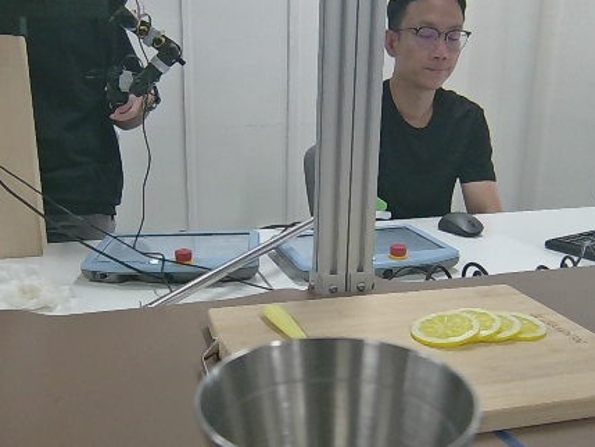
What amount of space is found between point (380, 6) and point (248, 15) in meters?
1.972

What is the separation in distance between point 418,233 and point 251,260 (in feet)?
1.246

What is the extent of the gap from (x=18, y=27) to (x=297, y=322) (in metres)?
0.835

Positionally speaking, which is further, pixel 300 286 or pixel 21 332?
pixel 300 286

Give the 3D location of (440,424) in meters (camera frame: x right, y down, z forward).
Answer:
(0.026, 0.037, 0.118)

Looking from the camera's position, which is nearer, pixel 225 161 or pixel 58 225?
pixel 58 225

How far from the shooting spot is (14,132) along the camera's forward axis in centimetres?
115.0

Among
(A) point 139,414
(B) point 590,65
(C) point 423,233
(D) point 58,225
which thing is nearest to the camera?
(A) point 139,414

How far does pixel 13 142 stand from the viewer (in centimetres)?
115.2

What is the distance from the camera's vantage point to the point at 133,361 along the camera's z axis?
0.545 m

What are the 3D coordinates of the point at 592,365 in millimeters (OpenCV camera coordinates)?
(235, 113, 513)

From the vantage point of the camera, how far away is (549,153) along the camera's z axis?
2.573 metres

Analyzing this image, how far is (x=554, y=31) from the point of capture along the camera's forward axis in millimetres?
2508

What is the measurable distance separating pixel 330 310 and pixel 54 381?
0.844 feet

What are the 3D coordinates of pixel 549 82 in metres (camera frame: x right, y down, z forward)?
(0.969, -0.539, 2.547)

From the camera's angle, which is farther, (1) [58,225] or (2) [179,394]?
(1) [58,225]

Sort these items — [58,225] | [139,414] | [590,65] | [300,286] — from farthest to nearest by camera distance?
[590,65] → [58,225] → [300,286] → [139,414]

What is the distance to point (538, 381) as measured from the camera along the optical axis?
1.600 ft

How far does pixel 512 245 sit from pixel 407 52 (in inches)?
21.71

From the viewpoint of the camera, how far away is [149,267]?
104.5 centimetres

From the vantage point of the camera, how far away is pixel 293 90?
2631 mm

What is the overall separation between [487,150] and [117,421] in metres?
1.454

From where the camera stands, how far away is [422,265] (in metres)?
1.104
